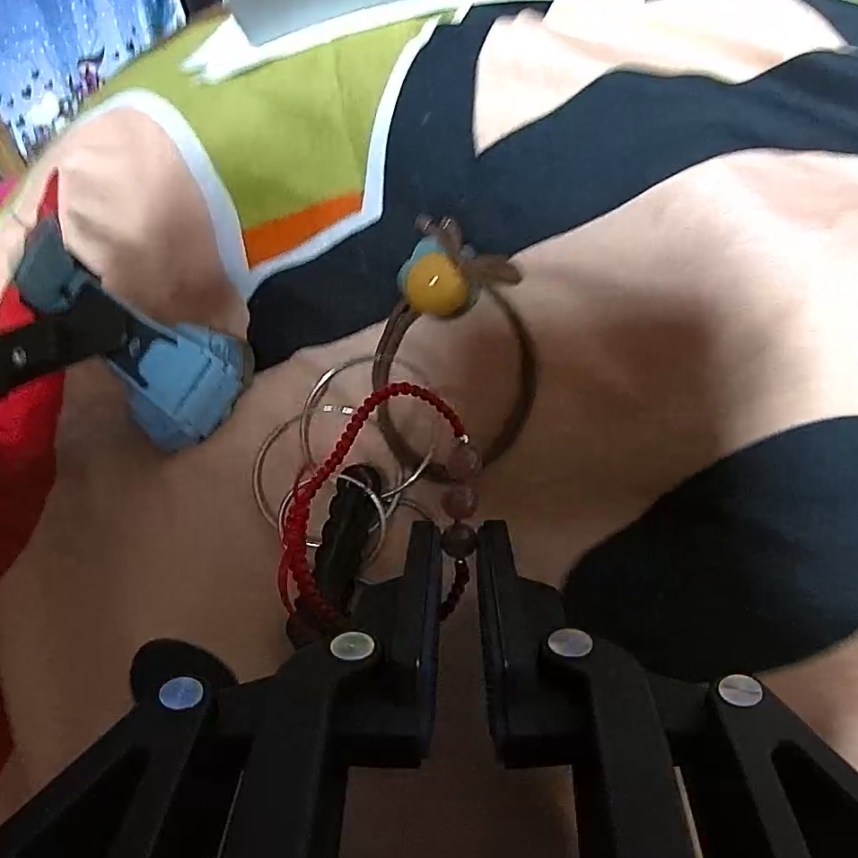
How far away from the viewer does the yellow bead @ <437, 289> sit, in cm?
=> about 15.7 cm
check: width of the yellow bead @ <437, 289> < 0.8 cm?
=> no
